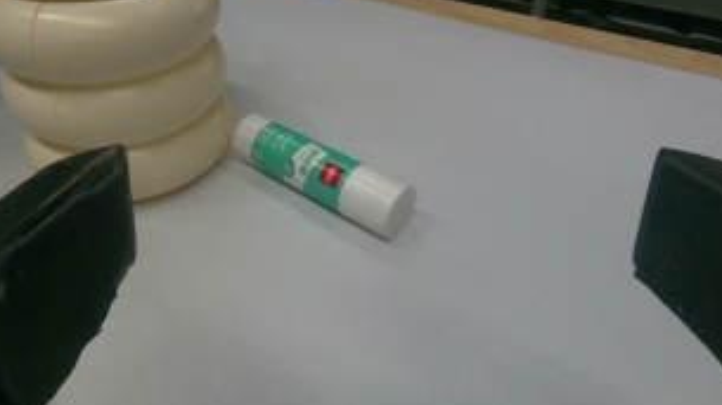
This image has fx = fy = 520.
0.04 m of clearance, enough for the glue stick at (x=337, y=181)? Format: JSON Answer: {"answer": true}
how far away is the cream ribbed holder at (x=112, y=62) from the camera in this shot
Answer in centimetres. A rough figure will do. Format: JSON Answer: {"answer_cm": 20}
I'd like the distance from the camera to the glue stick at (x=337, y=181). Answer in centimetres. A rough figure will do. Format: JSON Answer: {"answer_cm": 23}
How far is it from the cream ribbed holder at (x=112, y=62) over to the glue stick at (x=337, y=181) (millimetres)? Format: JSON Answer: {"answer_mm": 106}
